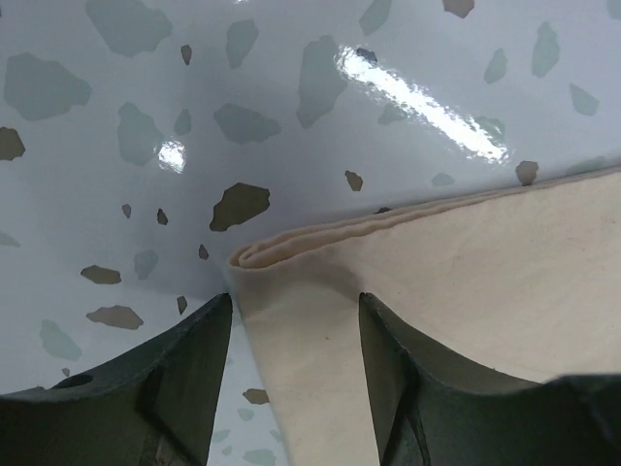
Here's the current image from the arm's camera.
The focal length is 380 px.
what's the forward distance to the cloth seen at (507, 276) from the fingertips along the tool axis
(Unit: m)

0.014 metres

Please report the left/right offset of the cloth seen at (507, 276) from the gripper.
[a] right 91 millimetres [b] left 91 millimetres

a

